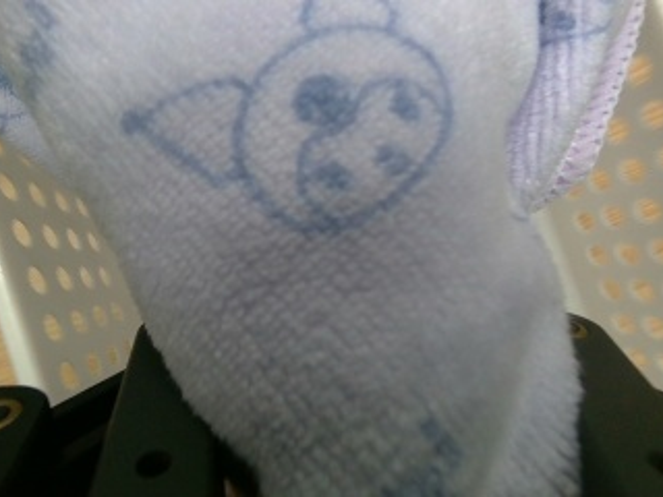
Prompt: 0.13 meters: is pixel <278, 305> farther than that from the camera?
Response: No.

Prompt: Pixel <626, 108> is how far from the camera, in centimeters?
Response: That's 16.2 centimeters.

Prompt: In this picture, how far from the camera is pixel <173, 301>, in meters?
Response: Close to 0.062 meters.

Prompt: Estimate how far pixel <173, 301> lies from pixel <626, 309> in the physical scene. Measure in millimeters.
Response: It's about 196 millimeters.

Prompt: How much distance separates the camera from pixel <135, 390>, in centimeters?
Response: About 6.7 centimeters.

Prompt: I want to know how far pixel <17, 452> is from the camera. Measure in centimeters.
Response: 5.7 centimeters, roughly.

